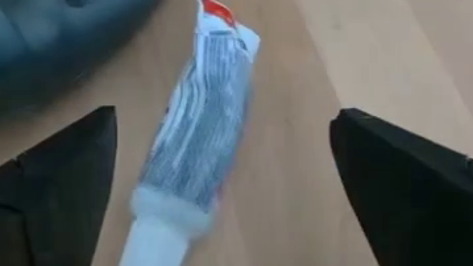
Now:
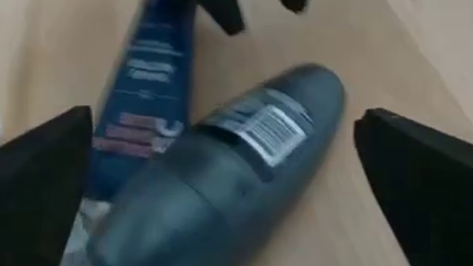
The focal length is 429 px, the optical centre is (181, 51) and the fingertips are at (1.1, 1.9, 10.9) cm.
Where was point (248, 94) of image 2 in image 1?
out of view
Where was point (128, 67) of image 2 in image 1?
out of view
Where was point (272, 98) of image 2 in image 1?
out of view
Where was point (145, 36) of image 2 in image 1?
out of view
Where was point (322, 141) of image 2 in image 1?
out of view
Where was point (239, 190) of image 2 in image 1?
[42, 8]
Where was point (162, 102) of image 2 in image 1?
out of view
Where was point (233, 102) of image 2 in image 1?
out of view
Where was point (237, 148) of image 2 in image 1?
out of view
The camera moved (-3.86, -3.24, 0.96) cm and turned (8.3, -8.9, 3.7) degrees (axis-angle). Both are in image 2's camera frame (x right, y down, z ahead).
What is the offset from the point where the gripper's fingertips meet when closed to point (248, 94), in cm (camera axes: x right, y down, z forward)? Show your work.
Match in image 1: out of view, so can't triangulate
Estimated depth ≈ 15.9 cm
Right of the camera = (x − centre x) × depth / focal length = (248 − 181) × 15.9 / 429 = 2.5 cm
Down from the camera = (y − centre y) × depth / focal length = (94 − 51) × 15.9 / 429 = 1.6 cm
From the fingertips = (right, down, depth) − fingertips = (2.5, 1.6, 15.9) − (1.1, 1.9, 10.9) = (1.4, -0.3, 5.0) cm
If I closed now, would that point be between the fingertips? no
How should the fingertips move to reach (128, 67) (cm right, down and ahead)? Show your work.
Match in image 1: out of view, so can't triangulate
Estimated depth ≈ 17.8 cm
Right of the camera = (x − centre x) × depth / focal length = (128 − 181) × 17.8 / 429 = -2.2 cm
Down from the camera = (y − centre y) × depth / focal length = (67 − 51) × 17.8 / 429 = 0.7 cm
From the fingertips = (right, down, depth) − fingertips = (-2.2, 0.7, 17.8) − (1.1, 1.9, 10.9) = (-3.3, -1.2, 6.9) cm
If I closed now, would that point be between the fingertips? no
